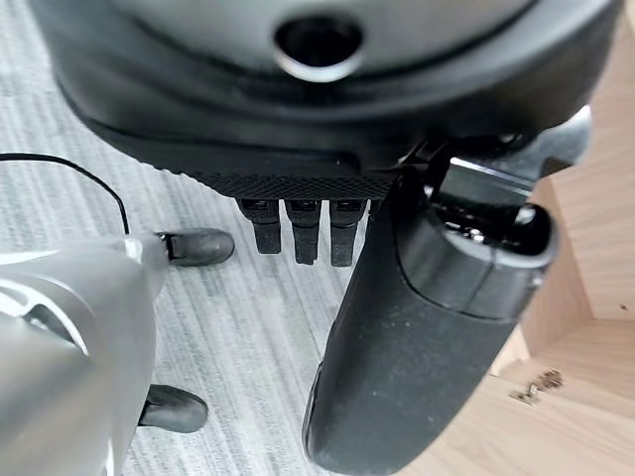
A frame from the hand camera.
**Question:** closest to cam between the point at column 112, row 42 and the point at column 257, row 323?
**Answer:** the point at column 112, row 42

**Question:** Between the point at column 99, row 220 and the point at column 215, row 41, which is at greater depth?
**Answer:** the point at column 99, row 220

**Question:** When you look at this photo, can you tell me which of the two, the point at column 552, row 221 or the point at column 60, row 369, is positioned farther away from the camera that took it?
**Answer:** the point at column 60, row 369

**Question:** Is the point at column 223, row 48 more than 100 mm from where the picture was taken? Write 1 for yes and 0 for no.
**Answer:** 0

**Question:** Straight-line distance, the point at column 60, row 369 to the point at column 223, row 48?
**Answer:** 205 mm

